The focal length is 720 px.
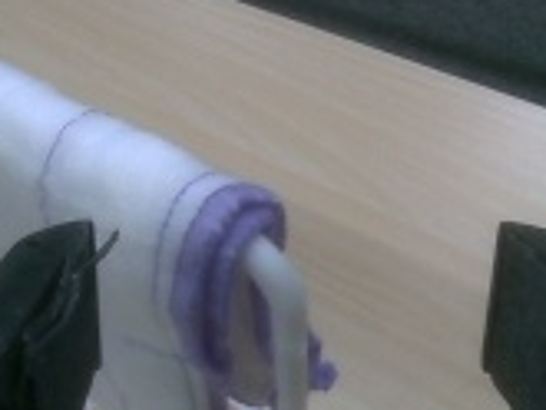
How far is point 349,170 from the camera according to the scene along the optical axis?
40.9cm

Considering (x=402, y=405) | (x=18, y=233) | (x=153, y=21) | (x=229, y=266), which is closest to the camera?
(x=229, y=266)

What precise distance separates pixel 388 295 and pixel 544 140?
0.140 m

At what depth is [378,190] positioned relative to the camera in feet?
1.307

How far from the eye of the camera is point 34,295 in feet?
0.246

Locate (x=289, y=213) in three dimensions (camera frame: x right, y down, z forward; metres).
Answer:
(0.008, 0.005, 0.391)

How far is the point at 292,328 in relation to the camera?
0.149m

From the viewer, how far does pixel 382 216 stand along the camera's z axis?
386 mm

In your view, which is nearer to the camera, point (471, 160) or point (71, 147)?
point (71, 147)

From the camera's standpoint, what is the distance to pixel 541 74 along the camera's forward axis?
1384mm

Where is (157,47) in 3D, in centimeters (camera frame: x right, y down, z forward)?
(-7.9, -10.7, 48.8)

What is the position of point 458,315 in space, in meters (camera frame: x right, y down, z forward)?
(0.087, 0.053, 0.345)

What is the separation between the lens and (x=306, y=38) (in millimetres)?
486

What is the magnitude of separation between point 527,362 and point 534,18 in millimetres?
1533

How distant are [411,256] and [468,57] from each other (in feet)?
3.753

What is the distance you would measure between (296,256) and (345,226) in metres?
0.032

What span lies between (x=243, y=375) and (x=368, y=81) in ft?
1.028

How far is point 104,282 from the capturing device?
15.8 cm

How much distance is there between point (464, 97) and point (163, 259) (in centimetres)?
33.9

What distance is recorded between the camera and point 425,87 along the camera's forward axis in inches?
17.71

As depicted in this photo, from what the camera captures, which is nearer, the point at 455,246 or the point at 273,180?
the point at 455,246

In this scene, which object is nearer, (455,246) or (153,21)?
(455,246)

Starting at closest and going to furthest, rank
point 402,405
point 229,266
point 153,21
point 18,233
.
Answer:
point 229,266, point 18,233, point 402,405, point 153,21
